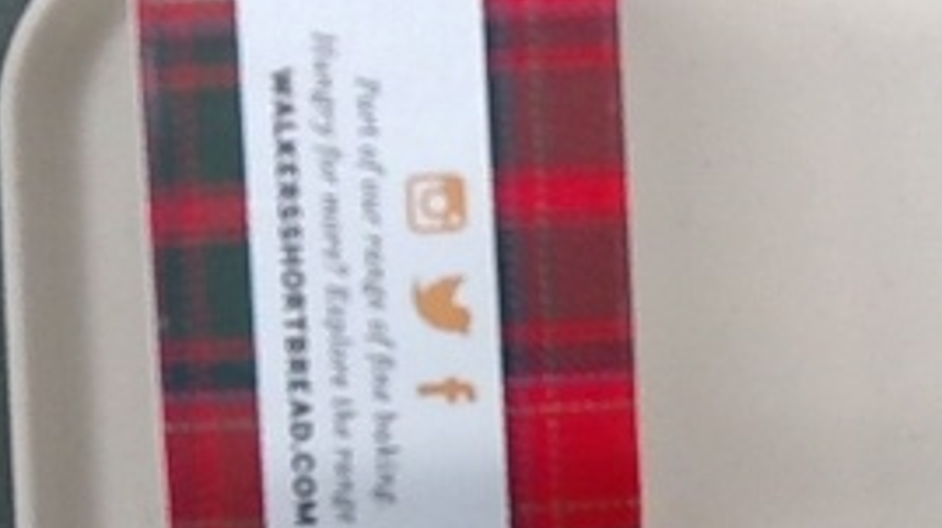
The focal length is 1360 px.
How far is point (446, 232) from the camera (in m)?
0.102
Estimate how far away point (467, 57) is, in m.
0.101
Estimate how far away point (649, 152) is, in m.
0.226
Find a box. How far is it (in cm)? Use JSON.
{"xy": [372, 274], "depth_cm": 10.3}
